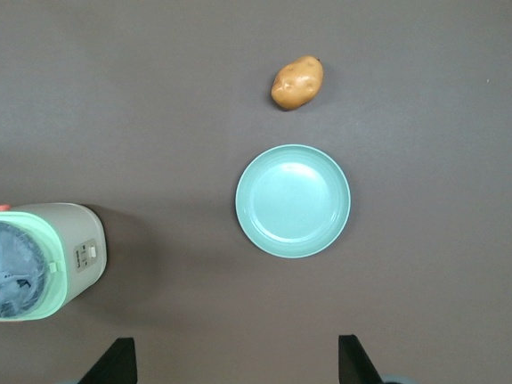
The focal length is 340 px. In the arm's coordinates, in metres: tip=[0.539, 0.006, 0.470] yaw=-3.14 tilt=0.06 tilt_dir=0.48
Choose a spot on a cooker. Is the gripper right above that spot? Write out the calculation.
Cooker: at (38, 258)
Where the gripper would land: (272, 203)
Error right in the picture ≈ -0.323 m
Error up in the picture ≈ -0.052 m
Picture right, in the arm's axes = (cos(yaw), sin(yaw)) = (cos(-3.14), sin(-3.14)) = (-1.000, -0.002)
Picture up, in the arm's axes = (-sin(yaw), cos(yaw)) = (0.002, -1.000)
Move = error right × picture right + error up × picture up = -0.323 × (-1.000, -0.002) + (-0.052) × (0.002, -1.000) = (0.323, 0.053) m
Target = tip + move = (0.539, 0.006) + (0.323, 0.053) = (0.862, 0.059) m
Length of the move = √(0.323² + 0.053²) = 0.327 m
Lined up (within 0.02 m)? 0.327 ≥ 0.02, so no
